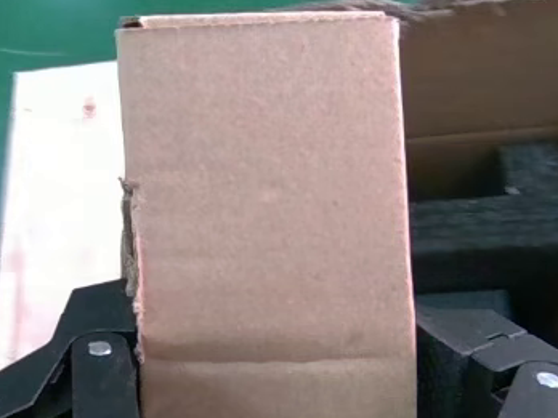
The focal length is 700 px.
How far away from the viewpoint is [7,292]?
1.214 meters

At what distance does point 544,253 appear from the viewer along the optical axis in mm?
481

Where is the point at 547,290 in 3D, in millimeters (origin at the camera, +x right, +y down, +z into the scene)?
(194, 61, 530)

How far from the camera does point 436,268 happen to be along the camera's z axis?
1.640 ft

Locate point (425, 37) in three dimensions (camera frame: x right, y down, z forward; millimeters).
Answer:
(84, -100, 427)

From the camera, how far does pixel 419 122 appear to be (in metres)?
0.493

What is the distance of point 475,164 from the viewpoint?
0.530 m

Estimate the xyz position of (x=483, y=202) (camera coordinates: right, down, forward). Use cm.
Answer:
(13.5, -0.3, 48.7)

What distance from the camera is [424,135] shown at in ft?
1.656

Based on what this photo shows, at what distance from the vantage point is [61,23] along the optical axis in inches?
57.89

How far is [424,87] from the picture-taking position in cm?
46.4

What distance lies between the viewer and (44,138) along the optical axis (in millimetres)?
1322

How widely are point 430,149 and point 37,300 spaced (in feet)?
2.902

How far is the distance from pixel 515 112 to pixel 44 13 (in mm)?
1253
